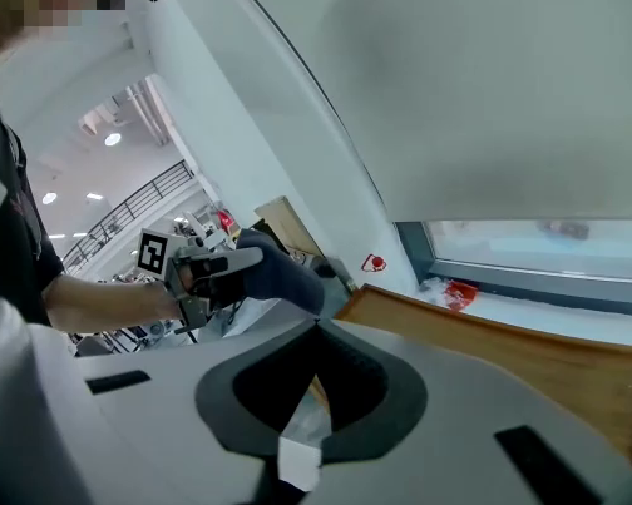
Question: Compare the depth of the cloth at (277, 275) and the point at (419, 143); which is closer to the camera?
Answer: The cloth at (277, 275)

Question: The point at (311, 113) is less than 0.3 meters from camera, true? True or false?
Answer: False

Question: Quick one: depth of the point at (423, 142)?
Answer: 0.342 meters

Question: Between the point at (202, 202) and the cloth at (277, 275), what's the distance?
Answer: 6.978 meters

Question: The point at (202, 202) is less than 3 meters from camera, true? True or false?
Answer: False

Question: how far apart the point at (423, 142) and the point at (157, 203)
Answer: 7.495 meters

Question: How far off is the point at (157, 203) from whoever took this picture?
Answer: 5.179 meters

